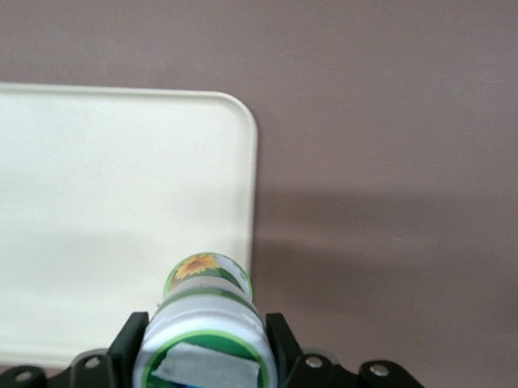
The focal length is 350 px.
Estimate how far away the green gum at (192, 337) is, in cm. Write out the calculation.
Real size ≈ 4.5 cm
Edge pixels: (144, 337), (266, 337)
Apparent size = 266 − 144 = 122 px
Distance from the camera = focal length × real size ÷ apparent size = 350 × 4.5 ÷ 122 = 12.9 cm
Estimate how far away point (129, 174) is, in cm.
31.5
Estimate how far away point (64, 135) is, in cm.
31.0
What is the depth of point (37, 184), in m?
0.320
